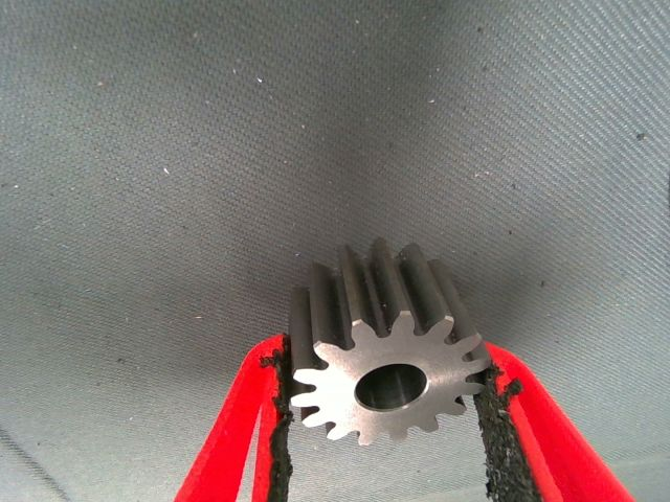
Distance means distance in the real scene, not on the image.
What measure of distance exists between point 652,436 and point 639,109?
0.477ft

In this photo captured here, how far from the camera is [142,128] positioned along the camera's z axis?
72 millimetres

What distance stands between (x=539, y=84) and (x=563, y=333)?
0.075 m

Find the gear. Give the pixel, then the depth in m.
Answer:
[382,357], 0.075 m

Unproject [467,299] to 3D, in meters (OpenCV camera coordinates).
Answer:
(0.033, 0.012, 0.106)

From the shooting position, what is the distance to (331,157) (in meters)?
0.079

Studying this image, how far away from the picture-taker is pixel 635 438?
0.161 meters

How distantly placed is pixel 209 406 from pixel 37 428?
4.8cm

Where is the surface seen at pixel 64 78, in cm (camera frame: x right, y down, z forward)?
(-4.5, -2.9, 6.6)

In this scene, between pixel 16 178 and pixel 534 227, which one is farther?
pixel 534 227

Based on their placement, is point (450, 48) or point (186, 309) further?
point (186, 309)

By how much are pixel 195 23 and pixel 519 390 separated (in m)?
0.084

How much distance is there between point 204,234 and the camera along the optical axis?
8.5 centimetres

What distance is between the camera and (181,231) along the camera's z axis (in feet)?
0.276

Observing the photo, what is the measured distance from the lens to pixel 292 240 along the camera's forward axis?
8.9 centimetres

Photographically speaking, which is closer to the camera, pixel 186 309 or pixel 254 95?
pixel 254 95

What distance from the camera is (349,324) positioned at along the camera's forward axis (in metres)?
0.075

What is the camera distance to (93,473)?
5.09 inches
